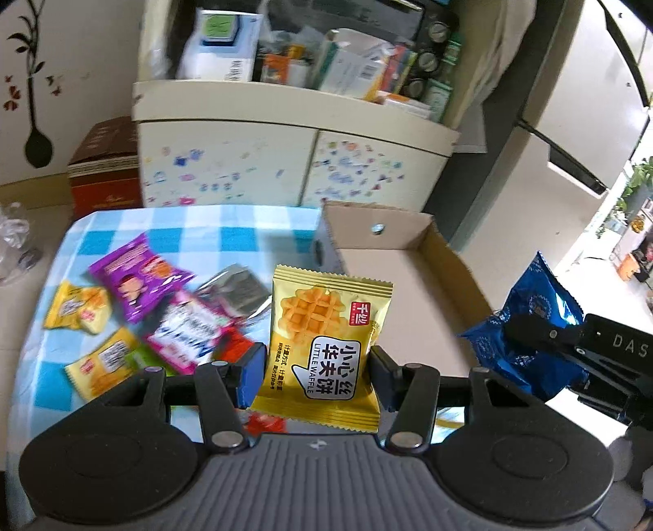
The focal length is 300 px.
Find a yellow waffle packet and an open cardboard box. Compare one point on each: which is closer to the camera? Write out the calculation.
Yellow waffle packet: pixel (323, 347), depth ≈ 14.0 cm
Open cardboard box: pixel (412, 286), depth ≈ 42.1 cm
Compare the depths: 14.0 < 42.1
Closer to the camera: yellow waffle packet
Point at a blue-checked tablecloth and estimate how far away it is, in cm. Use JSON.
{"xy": [204, 233], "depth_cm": 41.0}
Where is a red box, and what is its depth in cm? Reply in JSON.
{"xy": [104, 163], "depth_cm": 48.4}
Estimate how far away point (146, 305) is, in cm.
28.2
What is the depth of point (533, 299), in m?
0.15
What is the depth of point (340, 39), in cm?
30.9
